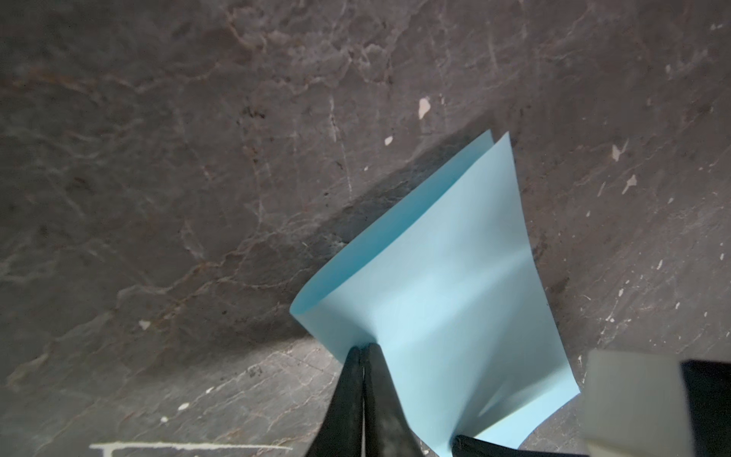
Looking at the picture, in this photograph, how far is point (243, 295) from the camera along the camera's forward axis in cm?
8.7

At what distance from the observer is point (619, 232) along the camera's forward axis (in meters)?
0.15

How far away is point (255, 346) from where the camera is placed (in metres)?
0.09

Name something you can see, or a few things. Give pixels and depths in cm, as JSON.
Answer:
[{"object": "doubled sheet", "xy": [435, 296], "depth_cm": 11.0}]

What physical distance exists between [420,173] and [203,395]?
11.0 cm

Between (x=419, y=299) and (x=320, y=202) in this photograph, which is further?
(x=419, y=299)

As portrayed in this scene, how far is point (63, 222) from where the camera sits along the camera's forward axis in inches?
2.63

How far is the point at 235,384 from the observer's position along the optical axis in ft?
0.31

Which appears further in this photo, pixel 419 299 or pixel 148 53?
pixel 419 299

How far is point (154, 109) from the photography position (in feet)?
0.22

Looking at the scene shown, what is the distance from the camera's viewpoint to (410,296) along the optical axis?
4.16 inches

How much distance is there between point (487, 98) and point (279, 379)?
12.9cm

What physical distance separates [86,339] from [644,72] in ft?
0.78

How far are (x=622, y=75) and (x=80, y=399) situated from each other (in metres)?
0.24

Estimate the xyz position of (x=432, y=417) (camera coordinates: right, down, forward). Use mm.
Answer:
(36, 99, 135)

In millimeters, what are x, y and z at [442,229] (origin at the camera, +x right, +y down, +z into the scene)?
(31, 5, 103)

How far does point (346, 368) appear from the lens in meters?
0.08
